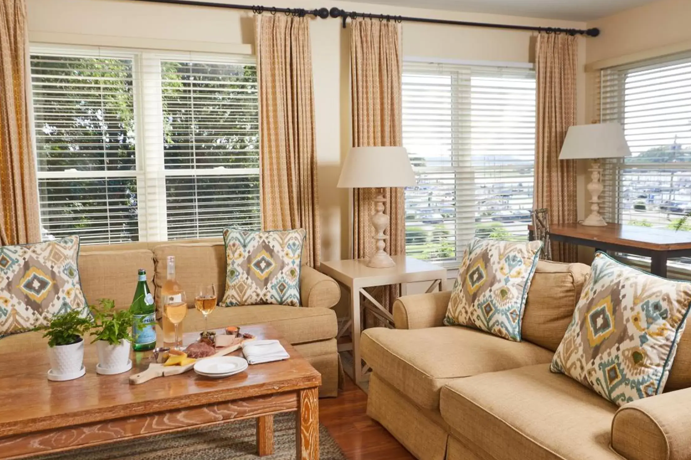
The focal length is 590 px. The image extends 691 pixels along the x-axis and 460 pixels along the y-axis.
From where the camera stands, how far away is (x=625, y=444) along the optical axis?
5.40 ft

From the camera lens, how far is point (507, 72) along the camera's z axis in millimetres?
4682

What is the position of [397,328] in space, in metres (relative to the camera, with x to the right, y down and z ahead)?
(0.27, 0.52, 3.15)

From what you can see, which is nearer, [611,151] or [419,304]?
[419,304]

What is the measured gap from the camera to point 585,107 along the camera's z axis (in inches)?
192

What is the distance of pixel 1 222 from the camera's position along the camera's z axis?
3.50 meters

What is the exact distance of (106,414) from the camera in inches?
72.5

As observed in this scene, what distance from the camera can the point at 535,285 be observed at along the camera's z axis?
8.99ft

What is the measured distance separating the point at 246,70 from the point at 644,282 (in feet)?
9.66

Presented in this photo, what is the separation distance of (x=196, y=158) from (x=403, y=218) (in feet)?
4.93

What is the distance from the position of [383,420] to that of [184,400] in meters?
1.22

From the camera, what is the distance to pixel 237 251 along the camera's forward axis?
3543 mm

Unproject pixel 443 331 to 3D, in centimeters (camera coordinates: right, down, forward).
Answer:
(47, 48, 284)

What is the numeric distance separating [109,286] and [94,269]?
13 centimetres

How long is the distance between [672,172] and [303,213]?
2632mm

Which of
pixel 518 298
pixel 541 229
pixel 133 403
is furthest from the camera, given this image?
pixel 541 229

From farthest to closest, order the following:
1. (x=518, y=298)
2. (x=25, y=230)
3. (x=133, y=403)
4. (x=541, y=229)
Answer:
(x=541, y=229) > (x=25, y=230) > (x=518, y=298) > (x=133, y=403)

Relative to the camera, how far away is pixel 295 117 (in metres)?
4.00

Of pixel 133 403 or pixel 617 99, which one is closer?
pixel 133 403

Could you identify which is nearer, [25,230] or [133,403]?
[133,403]

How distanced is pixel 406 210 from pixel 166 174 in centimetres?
176

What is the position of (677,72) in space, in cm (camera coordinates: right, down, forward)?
(233, -111, 403)

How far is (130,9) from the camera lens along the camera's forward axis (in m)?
3.74
